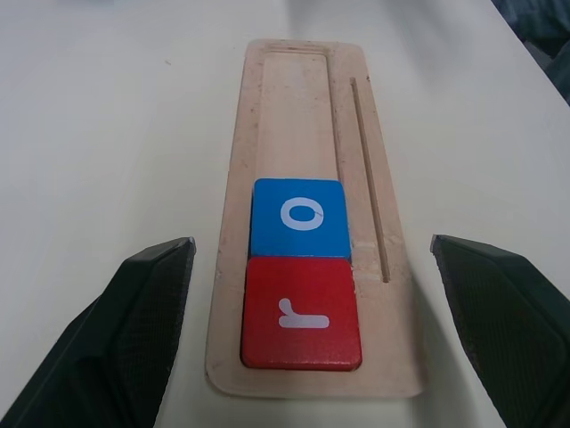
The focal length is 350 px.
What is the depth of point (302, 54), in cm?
20.5
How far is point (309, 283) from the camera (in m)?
0.103
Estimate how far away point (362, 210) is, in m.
0.139
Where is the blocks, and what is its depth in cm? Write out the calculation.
Pixel: (302, 312)
Edge pixels: (245, 273), (352, 275)
Span in the image = sqrt((352 - 245)^2 + (275 - 273)^2) = 107 px
True span ≈ 3.2 cm
Depth = focal length * true span / span in the image = 350 * 3.2 / 107 = 10.5 cm
